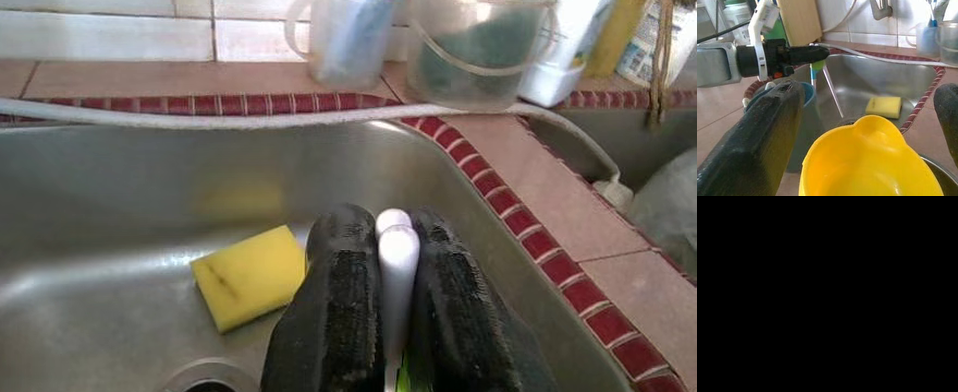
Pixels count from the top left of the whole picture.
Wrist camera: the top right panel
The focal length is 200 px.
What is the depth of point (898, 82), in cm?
57.7
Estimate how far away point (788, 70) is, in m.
0.293
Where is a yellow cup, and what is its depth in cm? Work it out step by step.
Pixel: (869, 166)
Endpoints: (805, 158), (921, 158)
Size in the image = 921 - 805 = 116 px
Physical size ~ 10.1 cm
Distance from the camera = focal length * physical size / size in the image = 200 * 10.1 / 116 = 17.4 cm
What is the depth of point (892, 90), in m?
0.603
